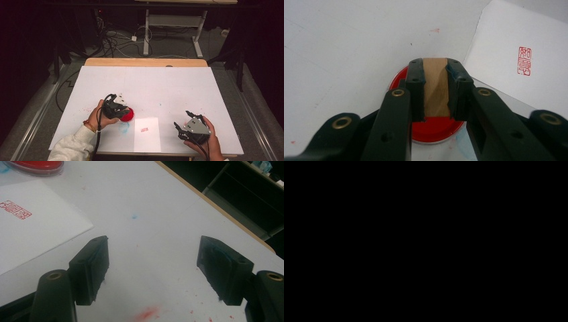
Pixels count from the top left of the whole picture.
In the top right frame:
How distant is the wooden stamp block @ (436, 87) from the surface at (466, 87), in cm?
2.3 cm
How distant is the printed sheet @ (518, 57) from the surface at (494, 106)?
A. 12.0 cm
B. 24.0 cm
A
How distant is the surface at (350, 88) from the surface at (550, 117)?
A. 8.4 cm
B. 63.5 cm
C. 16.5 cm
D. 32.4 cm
C
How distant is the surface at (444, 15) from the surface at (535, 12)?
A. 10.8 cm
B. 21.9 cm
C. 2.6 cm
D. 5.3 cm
A
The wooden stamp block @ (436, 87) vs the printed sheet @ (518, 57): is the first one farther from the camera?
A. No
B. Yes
A
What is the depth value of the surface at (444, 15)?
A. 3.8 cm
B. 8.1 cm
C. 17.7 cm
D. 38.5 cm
C
